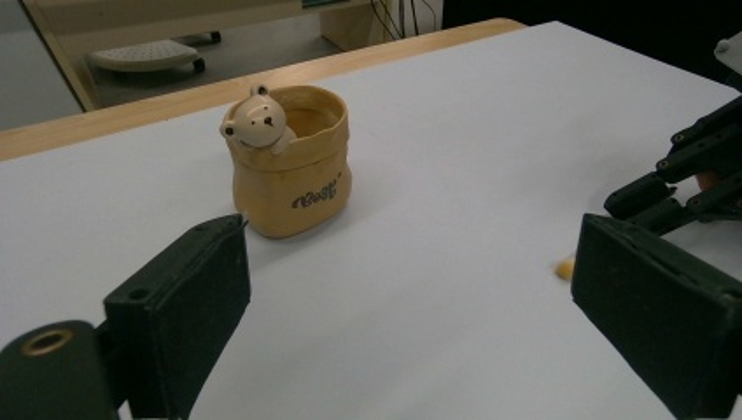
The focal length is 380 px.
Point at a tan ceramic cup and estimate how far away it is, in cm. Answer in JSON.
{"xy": [293, 165], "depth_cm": 22.6}
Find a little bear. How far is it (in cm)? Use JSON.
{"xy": [254, 123], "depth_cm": 19.7}
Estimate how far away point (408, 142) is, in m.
0.35
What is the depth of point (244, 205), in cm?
25.1
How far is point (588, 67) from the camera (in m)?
0.49
